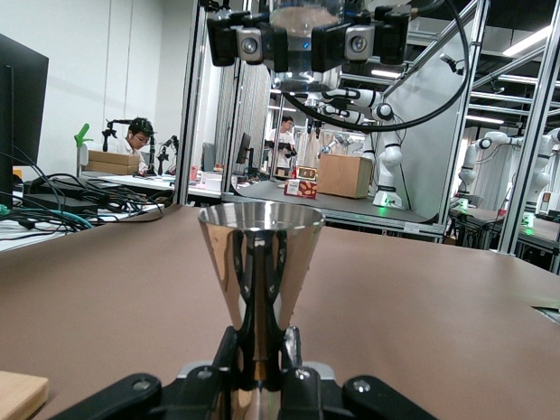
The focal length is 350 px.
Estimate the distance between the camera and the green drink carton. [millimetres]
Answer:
No green drink carton in this image.
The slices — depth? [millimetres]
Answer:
No slices in this image.
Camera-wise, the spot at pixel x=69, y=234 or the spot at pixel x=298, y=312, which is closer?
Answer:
spot at pixel x=298, y=312
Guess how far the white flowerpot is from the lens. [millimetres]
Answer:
Can't see any white flowerpot.
